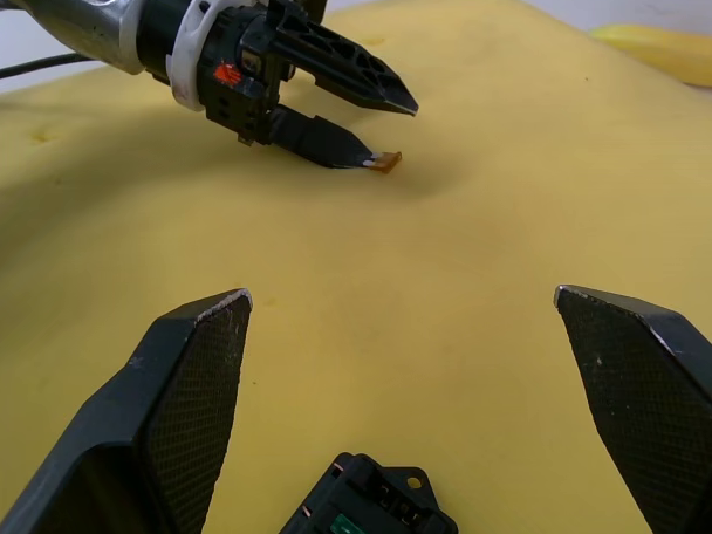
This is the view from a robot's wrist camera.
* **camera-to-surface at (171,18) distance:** 229 millimetres
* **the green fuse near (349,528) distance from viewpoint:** 136 millimetres
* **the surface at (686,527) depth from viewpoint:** 65 millimetres
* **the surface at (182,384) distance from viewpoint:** 67 millimetres
